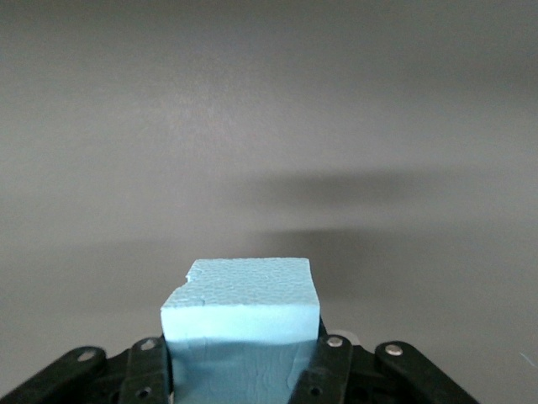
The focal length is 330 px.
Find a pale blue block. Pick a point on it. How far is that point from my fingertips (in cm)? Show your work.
Where the fingertips would meet: pixel (251, 328), depth: about 16.4 cm
Pale blue block: pixel (241, 321), depth: about 11.3 cm
Ahead = object depth - fingertip depth = 11.3 - 16.4 = -5.1 cm
Right of the fingertips: about 0.0 cm
Down from the fingertips: about -2.2 cm
Straight-line distance = sqrt(ahead^2 + right^2 + down^2) = sqrt((-5.1)^2 + 0.0^2 + (-2.2)^2) = 5.6 cm
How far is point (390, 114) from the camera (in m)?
0.28
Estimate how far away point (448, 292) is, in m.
0.31
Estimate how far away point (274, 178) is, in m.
0.29
